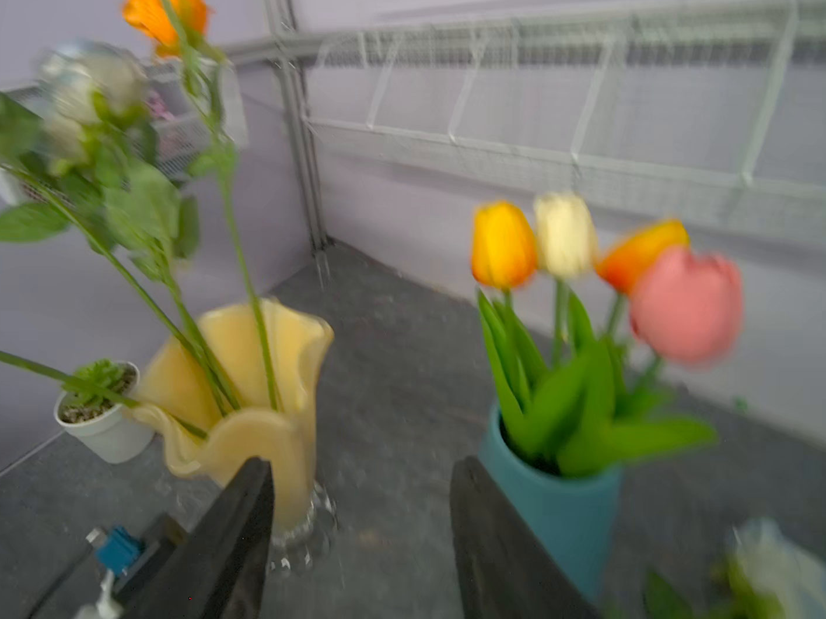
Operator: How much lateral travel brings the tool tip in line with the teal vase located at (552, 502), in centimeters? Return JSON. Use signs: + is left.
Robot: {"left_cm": -10.2}
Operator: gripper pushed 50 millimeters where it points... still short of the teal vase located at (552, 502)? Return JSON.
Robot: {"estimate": true}
